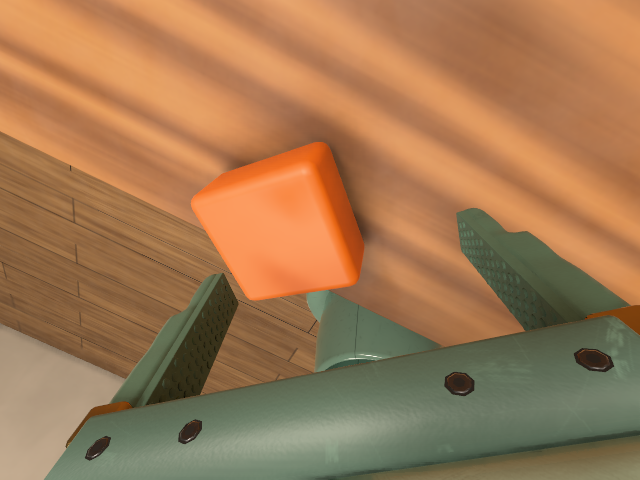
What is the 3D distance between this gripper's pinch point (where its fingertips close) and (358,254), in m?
0.067

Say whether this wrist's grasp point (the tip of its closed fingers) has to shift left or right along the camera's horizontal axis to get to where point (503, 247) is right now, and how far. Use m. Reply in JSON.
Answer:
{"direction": "right", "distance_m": 0.052}

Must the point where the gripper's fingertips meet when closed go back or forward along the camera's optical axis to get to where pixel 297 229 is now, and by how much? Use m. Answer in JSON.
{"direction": "forward", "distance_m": 0.040}

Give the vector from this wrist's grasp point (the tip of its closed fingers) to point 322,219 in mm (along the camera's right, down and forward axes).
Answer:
(-7, -22, 33)

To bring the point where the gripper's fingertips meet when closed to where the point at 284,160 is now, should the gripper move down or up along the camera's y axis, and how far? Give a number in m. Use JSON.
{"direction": "up", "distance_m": 0.058}

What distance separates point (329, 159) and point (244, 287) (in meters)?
0.108

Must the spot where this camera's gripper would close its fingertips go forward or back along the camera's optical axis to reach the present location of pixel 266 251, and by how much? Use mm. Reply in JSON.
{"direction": "forward", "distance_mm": 54}

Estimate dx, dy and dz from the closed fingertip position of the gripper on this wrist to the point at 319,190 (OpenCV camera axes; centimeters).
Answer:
(-0.9, -3.8, 2.6)

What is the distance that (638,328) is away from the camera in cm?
6.5

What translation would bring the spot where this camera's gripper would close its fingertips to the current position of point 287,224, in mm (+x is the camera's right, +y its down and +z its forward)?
(-28, -20, 40)

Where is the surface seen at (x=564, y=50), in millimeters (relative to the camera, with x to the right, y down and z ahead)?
(123, -95, 160)

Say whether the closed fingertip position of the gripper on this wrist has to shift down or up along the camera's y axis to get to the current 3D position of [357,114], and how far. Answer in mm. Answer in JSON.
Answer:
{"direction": "up", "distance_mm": 88}

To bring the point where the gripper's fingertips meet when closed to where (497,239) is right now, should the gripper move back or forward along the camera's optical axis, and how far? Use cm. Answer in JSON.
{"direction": "back", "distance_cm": 4.2}

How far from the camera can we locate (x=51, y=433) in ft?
6.095

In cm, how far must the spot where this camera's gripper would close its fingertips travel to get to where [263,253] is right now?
7.2

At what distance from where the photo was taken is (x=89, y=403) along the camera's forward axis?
203.1cm

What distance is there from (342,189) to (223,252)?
0.296 ft

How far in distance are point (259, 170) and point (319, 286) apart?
0.276 feet

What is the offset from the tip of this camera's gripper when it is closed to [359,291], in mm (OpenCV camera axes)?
(25, 34, 123)

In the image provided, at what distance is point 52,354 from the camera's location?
2143mm
